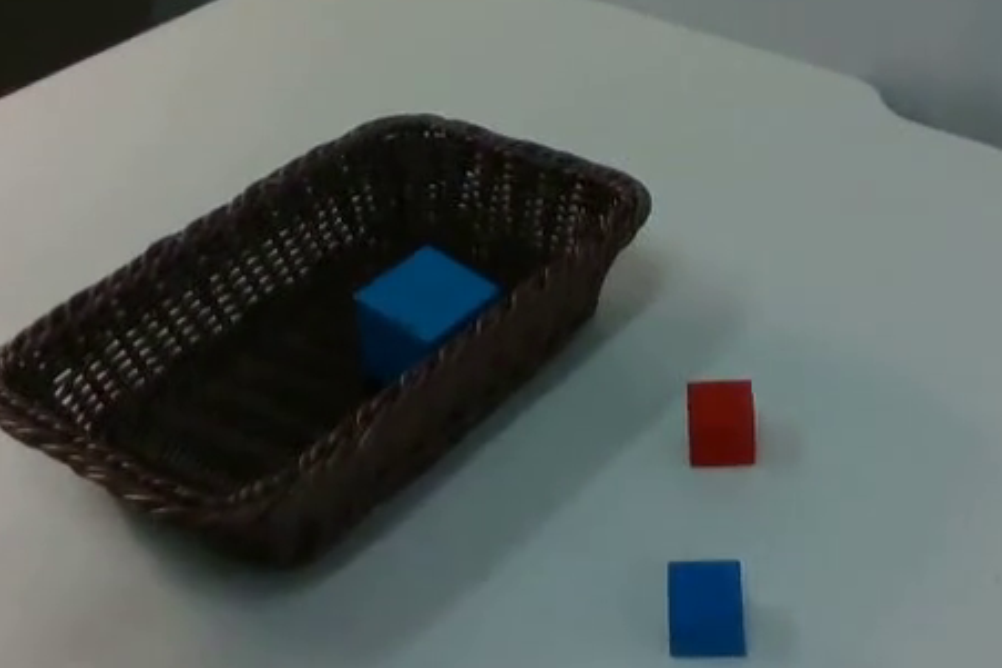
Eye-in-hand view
Which of the two, the red block at (721,405) or the big blue block at (426,298), is longer in real life?

big blue block

Does the small blue block at (706,591) have a width below 16 millimeters? True or false?

False.

What displacement of the big blue block at (426,298), in camera-frame left/right, up/down and forward/back, would make it coincide with the red block at (721,405)? (Unit: mm)

right by 132, down by 49, back by 17

